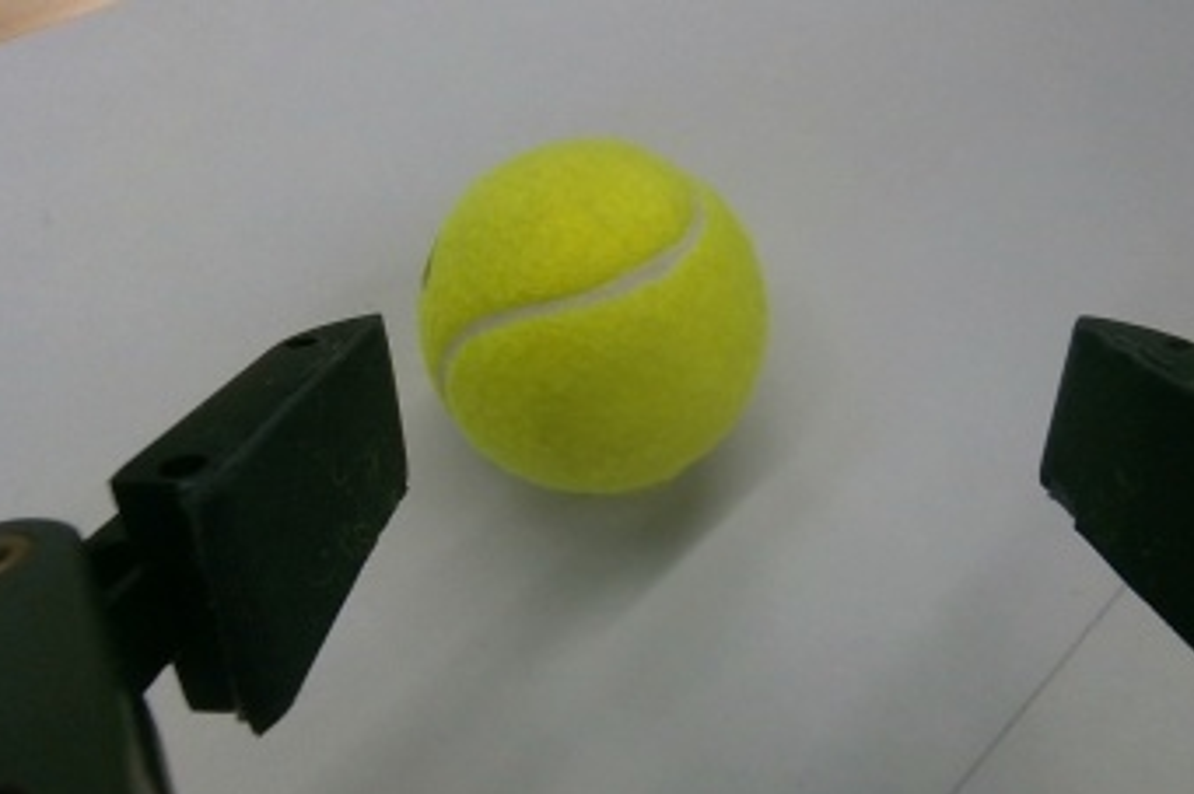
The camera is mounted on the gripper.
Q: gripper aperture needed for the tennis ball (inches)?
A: about 2.3 inches
